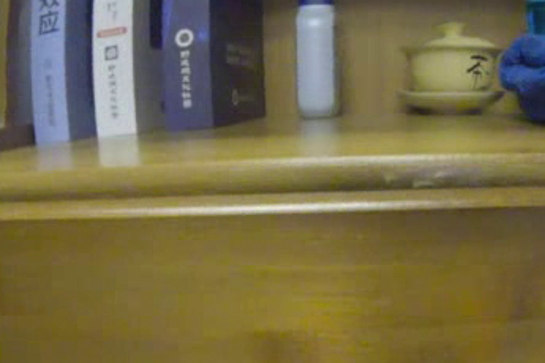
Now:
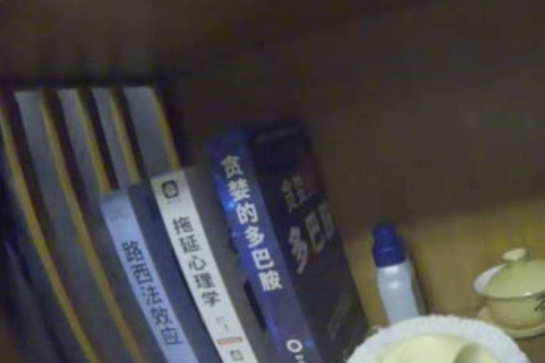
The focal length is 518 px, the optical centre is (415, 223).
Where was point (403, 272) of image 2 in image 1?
[327, 14]
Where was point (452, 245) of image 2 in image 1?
[381, 31]
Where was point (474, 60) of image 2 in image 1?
out of view
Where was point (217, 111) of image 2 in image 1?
out of view
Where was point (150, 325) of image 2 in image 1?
[33, 8]
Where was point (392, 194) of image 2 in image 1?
out of view
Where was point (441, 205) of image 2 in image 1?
out of view
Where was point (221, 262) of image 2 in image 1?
out of view
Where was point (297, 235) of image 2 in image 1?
out of view
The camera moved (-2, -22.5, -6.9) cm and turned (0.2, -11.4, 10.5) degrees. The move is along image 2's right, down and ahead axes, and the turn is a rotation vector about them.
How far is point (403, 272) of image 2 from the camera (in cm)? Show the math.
Match in image 1: (327, 14)
Lens distortion: too large to triangulate
Depth ≈ 44.7 cm
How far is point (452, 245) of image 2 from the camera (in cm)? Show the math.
Match in image 1: (381, 31)
Lens distortion: too large to triangulate
Depth ≈ 53.1 cm
